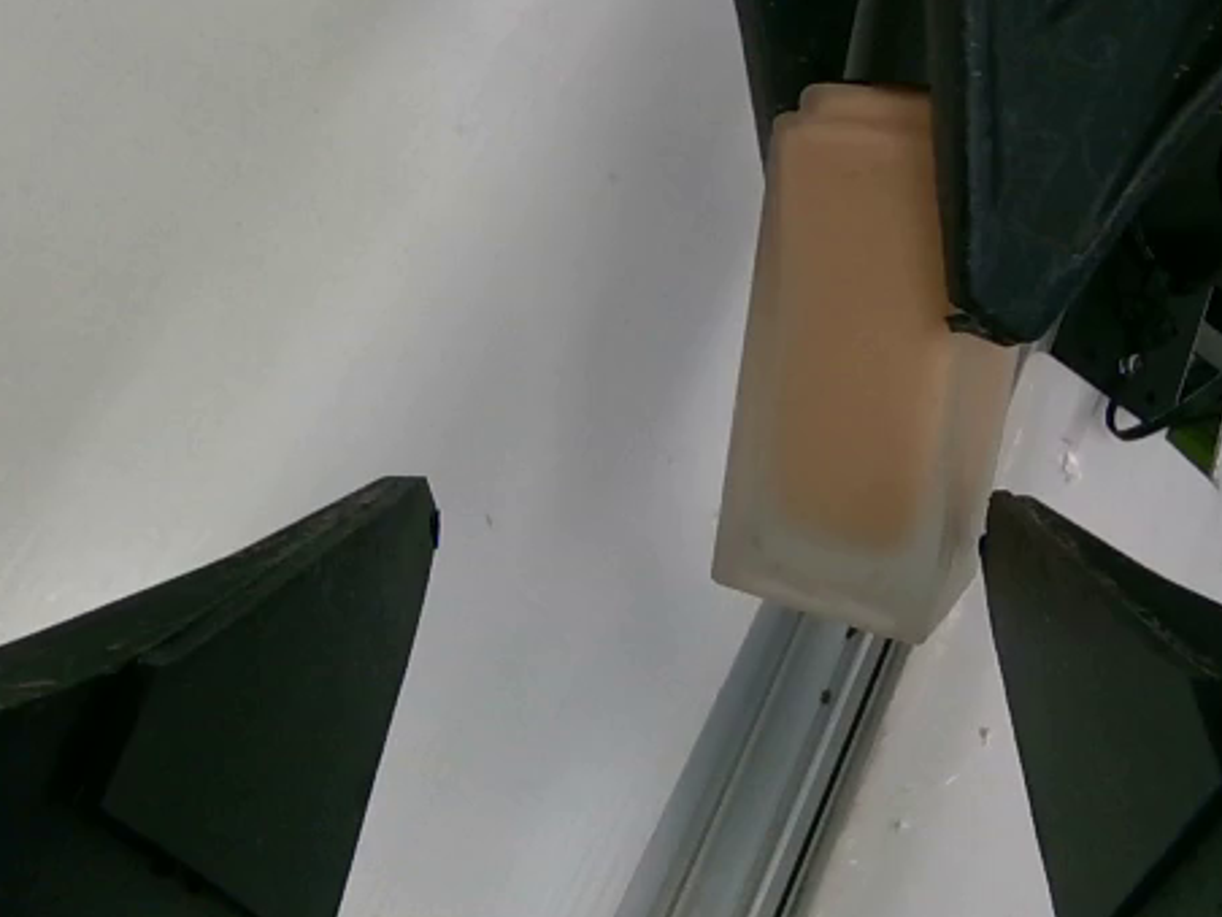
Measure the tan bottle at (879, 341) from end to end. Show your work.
Real size: about 6.9 cm
Edges: (843, 617), (914, 89)
Size in the image = sqrt((914 - 843)^2 + (617 - 89)^2) = 533 px
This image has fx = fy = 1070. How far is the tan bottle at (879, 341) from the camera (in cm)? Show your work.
Distance from the camera = focal length * real size / size in the image = 1070 * 6.9 / 533 = 13.9 cm
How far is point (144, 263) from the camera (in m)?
0.353
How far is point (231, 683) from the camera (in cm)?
9.4
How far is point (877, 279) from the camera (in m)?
0.132
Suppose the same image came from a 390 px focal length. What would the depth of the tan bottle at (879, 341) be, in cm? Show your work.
Distance from the camera = focal length * real size / size in the image = 390 * 6.9 / 533 = 5.0 cm
